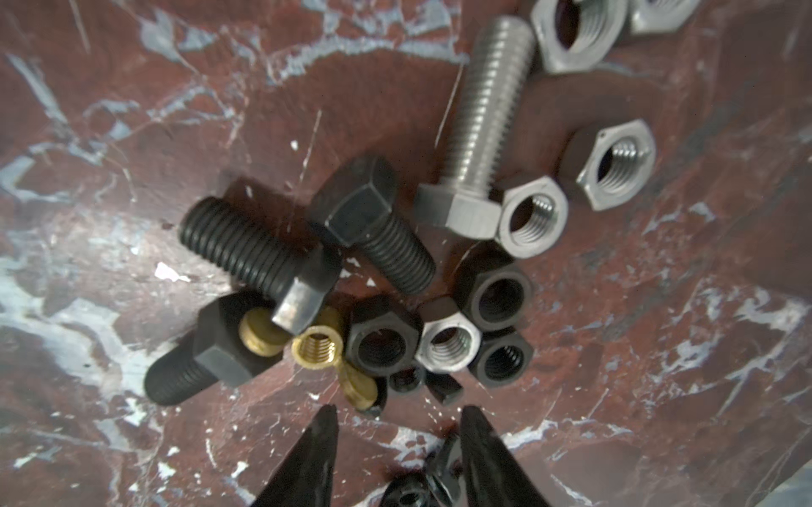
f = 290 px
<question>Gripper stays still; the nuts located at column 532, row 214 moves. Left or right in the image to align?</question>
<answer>left</answer>
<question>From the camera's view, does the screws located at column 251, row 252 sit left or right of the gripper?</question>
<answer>left</answer>
